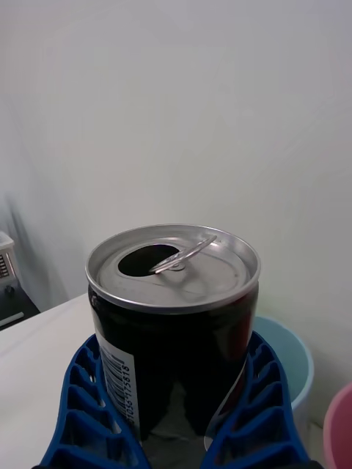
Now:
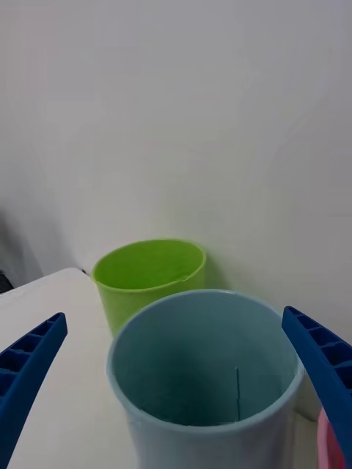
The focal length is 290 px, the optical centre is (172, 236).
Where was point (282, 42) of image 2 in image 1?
[285, 104]
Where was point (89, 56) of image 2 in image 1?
[117, 106]
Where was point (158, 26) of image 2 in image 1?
[179, 85]
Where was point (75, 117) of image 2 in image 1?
[103, 155]
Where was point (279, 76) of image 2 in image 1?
[284, 129]
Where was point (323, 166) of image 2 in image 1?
[325, 203]
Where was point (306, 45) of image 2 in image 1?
[305, 107]
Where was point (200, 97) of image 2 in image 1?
[217, 143]
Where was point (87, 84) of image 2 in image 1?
[116, 128]
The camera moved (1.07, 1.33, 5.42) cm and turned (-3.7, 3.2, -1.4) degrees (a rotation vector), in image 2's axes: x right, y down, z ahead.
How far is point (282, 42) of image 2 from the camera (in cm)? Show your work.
In image 1: (285, 104)
Lens distortion: too large to triangulate
Depth by eye ≈ 26.5 cm
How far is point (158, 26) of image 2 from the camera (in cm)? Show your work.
In image 1: (179, 85)
Lens distortion: too large to triangulate
Depth by eye ≈ 36.4 cm
